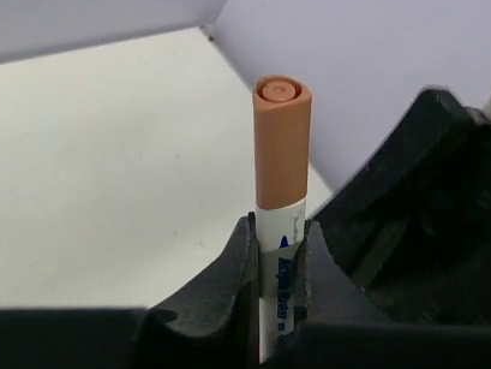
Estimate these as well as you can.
- Set the gripper width for the brown cap: how wide is it (cm)? Tell me briefly.
- The brown cap: about 1.2 cm.
- Range to the brown cap (cm)? Tell me briefly.
- Its depth is about 9.5 cm.
